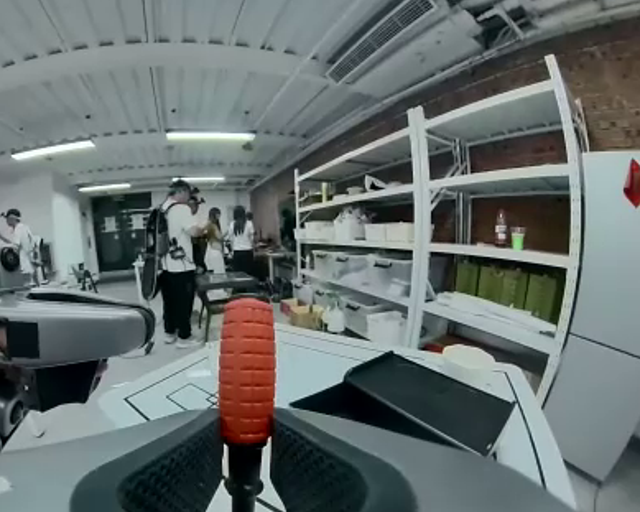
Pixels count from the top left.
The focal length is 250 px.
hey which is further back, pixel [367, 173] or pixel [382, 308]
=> Pixel [367, 173]
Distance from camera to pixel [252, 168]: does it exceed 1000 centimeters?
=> No
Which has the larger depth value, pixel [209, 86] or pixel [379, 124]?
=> Pixel [379, 124]
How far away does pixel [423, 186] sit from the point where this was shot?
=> 185 centimeters
